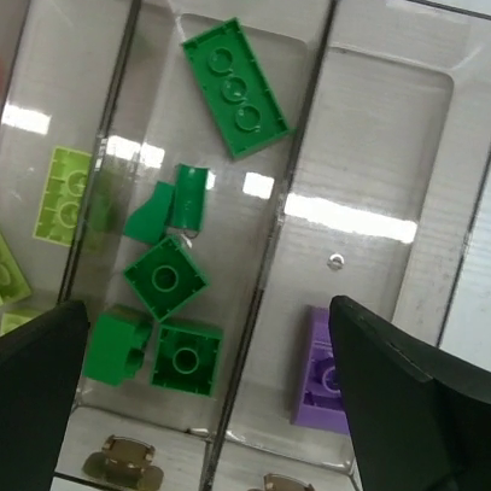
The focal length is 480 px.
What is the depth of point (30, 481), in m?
0.11
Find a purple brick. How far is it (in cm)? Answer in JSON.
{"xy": [316, 410], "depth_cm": 23.6}
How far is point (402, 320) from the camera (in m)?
0.26
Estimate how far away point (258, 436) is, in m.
0.26
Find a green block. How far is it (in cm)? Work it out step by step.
Location: (247, 112)
Opposite edges: (209, 31), (263, 148)
Apparent size = √((263 − 209)² + (148 − 31)²) = 129 px
Actual size ≈ 6.5 cm
Distance = focal length × actual size / apparent size = 480 × 6.5 / 129 = 24.2 cm
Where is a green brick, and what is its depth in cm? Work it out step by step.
Location: (188, 344)
Opposite edges: (181, 390), (192, 321)
Apparent size = √((192 − 181)² + (390 − 321)²) = 70 px
Actual size ≈ 3.4 cm
Distance = focal length × actual size / apparent size = 480 × 3.4 / 70 = 23.3 cm
